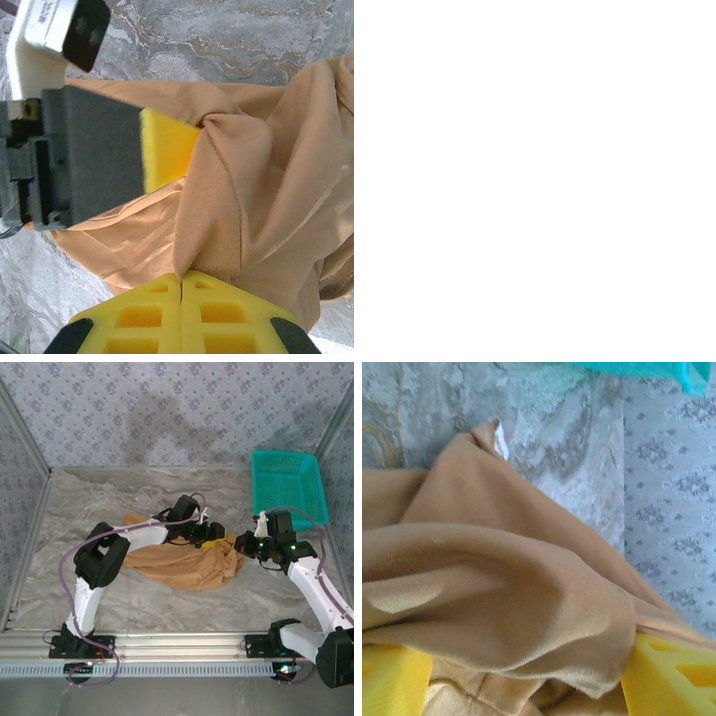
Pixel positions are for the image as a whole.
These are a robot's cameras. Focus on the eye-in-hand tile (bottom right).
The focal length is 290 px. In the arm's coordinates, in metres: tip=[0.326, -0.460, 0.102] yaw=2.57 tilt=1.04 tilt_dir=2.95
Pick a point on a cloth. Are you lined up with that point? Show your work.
Cloth: pixel (502, 583)
Spot straight below the gripper: (524, 648)
Error right in the picture ≈ -0.013 m
Error up in the picture ≈ 0.024 m
Picture right, in the arm's axes = (cos(yaw), sin(yaw)) = (cos(2.57), sin(2.57)) = (-0.841, 0.541)
Picture up, in the arm's axes = (-sin(yaw), cos(yaw)) = (-0.541, -0.841)
Move = error right × picture right + error up × picture up = -0.013 × (-0.841, 0.541) + 0.024 × (-0.541, -0.841) = (-0.002, -0.027) m
New position = tip + move = (0.326, -0.460) + (-0.002, -0.027) = (0.324, -0.487) m
Distance to move = √((-0.002)² + (-0.027)²) = 0.027 m
Lined up (within 0.02 m)? 0.027 ≥ 0.02, so no
